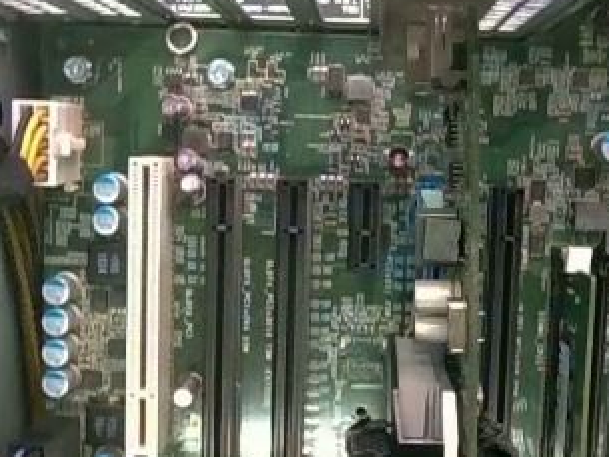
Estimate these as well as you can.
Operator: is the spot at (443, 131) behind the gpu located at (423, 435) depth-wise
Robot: Yes.
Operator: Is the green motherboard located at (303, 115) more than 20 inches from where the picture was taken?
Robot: No.
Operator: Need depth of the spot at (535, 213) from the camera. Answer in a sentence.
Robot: The camera sees the spot at (535, 213) at a depth of 8.9 inches.
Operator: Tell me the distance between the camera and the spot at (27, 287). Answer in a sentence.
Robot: The camera sees the spot at (27, 287) at a depth of 9.3 inches.
